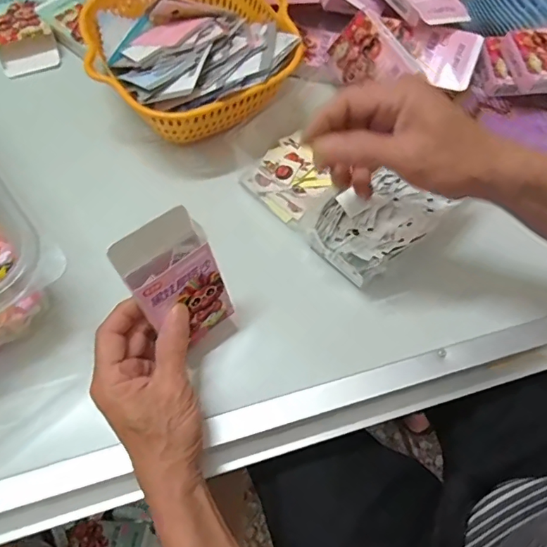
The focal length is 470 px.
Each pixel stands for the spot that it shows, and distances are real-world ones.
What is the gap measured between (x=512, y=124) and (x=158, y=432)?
0.485 m

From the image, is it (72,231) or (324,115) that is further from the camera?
(72,231)

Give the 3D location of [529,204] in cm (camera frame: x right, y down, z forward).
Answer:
(18.1, -4.9, 33.5)

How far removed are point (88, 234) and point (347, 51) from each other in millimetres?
344

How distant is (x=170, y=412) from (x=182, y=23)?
44.6 cm

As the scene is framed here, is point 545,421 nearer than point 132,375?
No

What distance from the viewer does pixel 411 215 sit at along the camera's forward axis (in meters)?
0.439

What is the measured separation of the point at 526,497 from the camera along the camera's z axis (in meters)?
0.377

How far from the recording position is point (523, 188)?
324 mm

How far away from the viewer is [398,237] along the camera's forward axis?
0.427 metres

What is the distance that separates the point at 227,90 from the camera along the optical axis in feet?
1.503

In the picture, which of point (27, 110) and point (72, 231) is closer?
point (72, 231)

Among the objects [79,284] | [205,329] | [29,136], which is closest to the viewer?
[205,329]

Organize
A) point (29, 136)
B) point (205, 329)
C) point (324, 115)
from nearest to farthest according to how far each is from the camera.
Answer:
1. point (324, 115)
2. point (205, 329)
3. point (29, 136)

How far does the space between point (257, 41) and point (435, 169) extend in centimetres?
26.1

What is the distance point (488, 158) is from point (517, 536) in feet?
0.889

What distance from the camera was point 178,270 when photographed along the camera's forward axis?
0.345 metres

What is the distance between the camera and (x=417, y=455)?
1.046 metres

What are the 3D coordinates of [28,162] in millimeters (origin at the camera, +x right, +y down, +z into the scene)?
(-264, -119, 504)

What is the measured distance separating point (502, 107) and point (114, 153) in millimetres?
434

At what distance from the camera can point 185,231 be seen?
338mm

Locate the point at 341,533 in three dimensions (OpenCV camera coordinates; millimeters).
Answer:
(70, 267, 478)

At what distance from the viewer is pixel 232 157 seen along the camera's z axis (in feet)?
1.680
